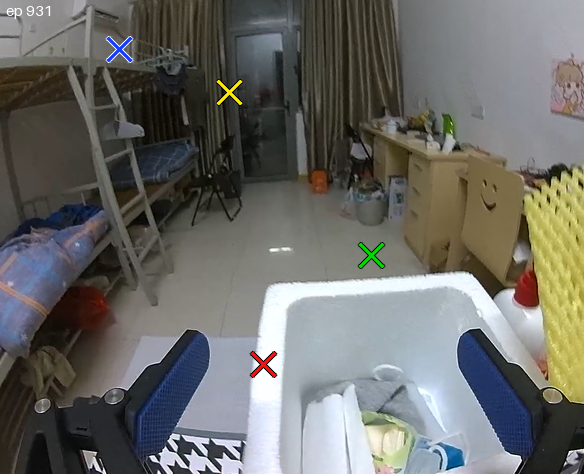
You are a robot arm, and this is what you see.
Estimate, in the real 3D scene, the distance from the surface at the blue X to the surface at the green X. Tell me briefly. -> Roughly 3.740 meters.
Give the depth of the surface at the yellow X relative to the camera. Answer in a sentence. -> The depth is 3.344 meters.
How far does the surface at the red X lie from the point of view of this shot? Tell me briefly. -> 0.166 meters or so.
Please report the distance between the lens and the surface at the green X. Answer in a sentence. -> It's roughly 2.026 meters from the lens.
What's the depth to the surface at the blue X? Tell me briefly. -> About 2.737 meters.
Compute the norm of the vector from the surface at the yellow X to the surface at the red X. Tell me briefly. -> approx 3.754 meters
